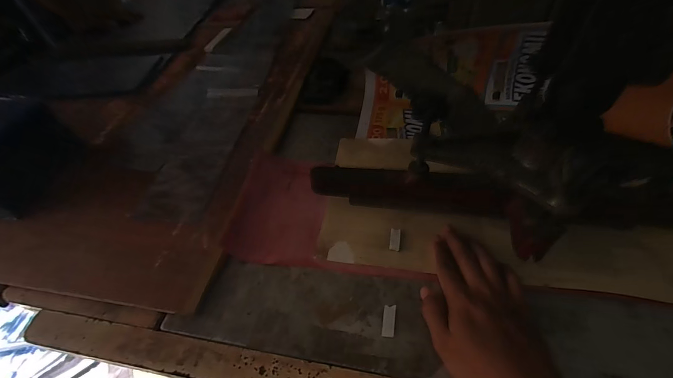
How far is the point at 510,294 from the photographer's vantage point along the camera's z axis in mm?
312

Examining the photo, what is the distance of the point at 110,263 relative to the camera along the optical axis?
40.3cm

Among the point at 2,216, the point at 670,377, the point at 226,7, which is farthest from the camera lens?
the point at 226,7

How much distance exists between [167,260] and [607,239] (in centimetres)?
52.0

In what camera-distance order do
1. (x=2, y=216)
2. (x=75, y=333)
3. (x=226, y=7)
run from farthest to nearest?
(x=226, y=7), (x=2, y=216), (x=75, y=333)

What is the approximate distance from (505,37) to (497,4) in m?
0.047

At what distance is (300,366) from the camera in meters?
0.312

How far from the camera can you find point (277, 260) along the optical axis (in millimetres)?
386

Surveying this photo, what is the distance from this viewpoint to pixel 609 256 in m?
0.361

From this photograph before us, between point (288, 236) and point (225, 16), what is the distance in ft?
2.557

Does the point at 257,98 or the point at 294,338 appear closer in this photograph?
the point at 294,338

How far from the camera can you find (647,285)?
33.8 cm

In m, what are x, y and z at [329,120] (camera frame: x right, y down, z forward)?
(-0.013, -0.124, 0.572)

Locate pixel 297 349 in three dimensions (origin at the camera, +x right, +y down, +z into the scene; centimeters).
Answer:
(-3.9, 16.1, 32.0)

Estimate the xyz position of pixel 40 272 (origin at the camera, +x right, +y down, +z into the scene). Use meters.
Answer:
(-0.370, 0.105, 0.394)

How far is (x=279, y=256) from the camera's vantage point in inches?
15.32

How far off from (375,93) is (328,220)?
0.292m

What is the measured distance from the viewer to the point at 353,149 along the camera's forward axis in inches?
20.12

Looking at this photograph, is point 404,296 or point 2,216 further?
point 2,216

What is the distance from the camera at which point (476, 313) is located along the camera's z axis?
29.0cm

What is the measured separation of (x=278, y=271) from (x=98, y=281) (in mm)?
222

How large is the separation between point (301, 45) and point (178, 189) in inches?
18.06

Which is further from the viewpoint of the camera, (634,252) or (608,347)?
(634,252)
